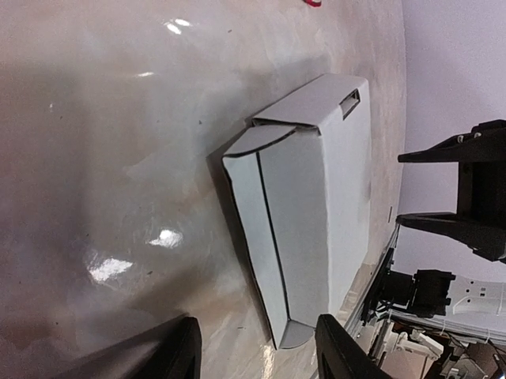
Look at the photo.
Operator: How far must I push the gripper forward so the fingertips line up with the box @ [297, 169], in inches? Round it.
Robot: 1 in.
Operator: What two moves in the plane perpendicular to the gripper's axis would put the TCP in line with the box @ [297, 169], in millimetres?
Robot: 14 mm to the right; 50 mm up.
